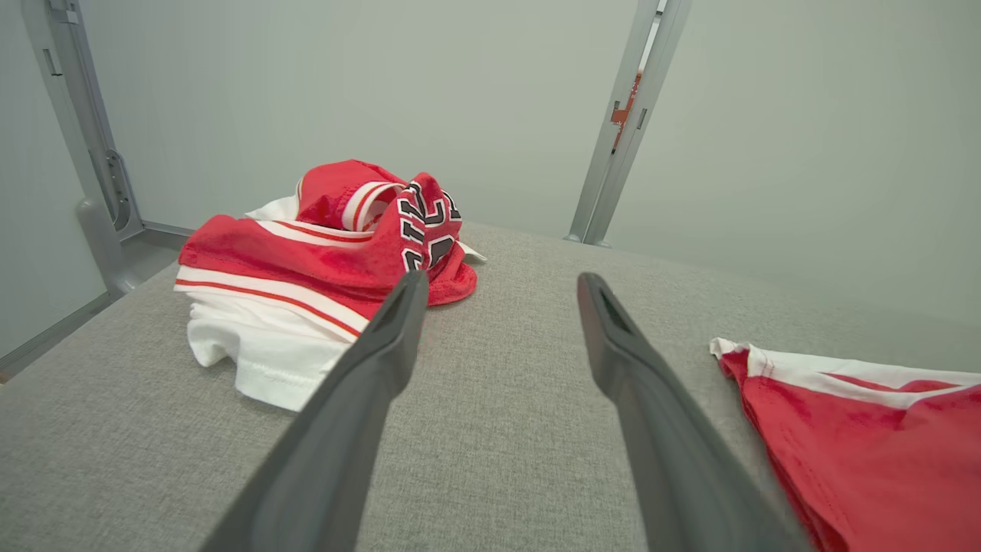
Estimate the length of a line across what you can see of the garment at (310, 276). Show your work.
True size ≈ 18.9 cm
Edge pixels: (195, 355), (441, 188)
Size in the image = √((441 - 195)² + (355 - 188)²) = 297 px
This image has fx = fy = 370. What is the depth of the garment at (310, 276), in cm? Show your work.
Distance from the camera = focal length · true size / size in the image = 370 · 18.9 / 297 = 23.5 cm
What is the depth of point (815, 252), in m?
0.739
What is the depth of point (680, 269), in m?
0.448
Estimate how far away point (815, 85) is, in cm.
59.7
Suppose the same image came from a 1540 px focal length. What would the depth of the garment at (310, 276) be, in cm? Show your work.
Distance from the camera = focal length · true size / size in the image = 1540 · 18.9 / 297 = 98.0 cm
